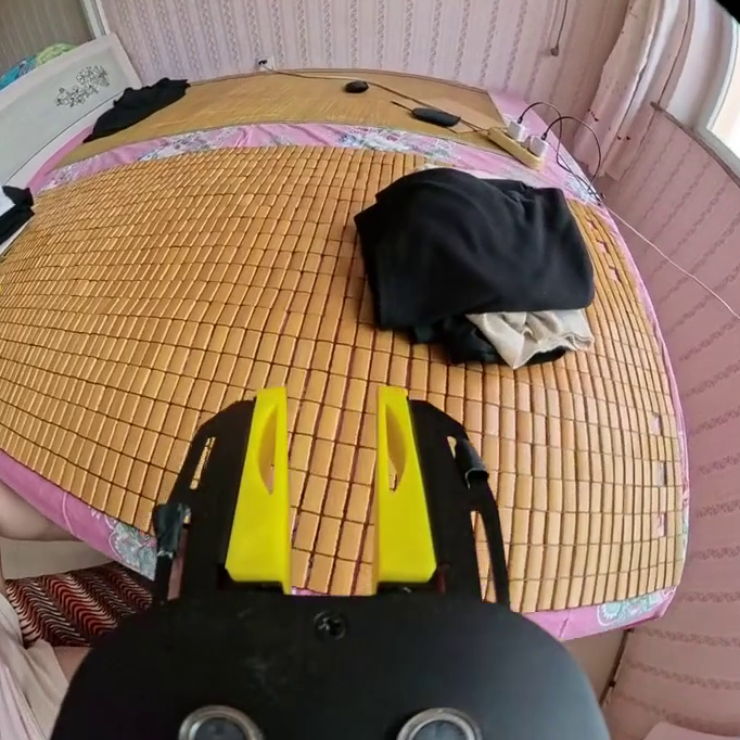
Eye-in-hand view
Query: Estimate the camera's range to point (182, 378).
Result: Maybe 306 mm.
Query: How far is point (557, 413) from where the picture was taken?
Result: 328 mm or so.
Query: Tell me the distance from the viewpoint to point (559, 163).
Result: Around 649 mm.
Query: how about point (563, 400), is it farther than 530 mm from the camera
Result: no
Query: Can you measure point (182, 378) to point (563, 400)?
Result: Around 457 mm.
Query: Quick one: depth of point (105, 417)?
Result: 275 mm from the camera.
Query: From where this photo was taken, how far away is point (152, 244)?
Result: Maybe 406 mm.
